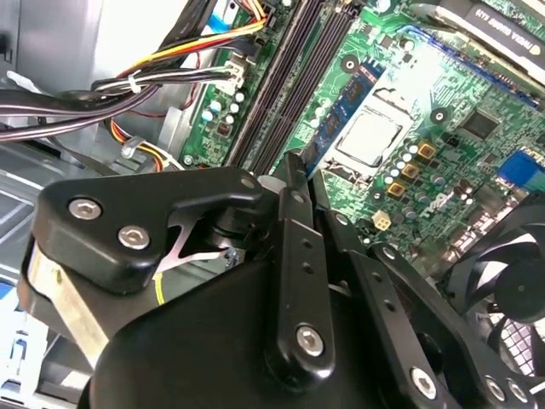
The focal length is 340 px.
The point at [135, 331] and the point at [503, 94]: distance (metres)? Return JSON. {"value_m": 0.27}
Does the gap between the lens and the point at [149, 59] exceed 0.1 meters? Return JSON. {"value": true}
How far does the point at [135, 331] lie from the point of view of this shot (metres)? Return JSON. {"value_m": 0.06}
Depth reading at the point at [215, 308] (metres)? Return JSON. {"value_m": 0.07}
Please determine how far apart the point at [149, 59] and the point at [215, 308] are. Use metres. Return JSON. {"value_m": 0.16}
What is the distance between the camera and the point at [503, 94] (metres)? Return JSON. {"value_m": 0.23}
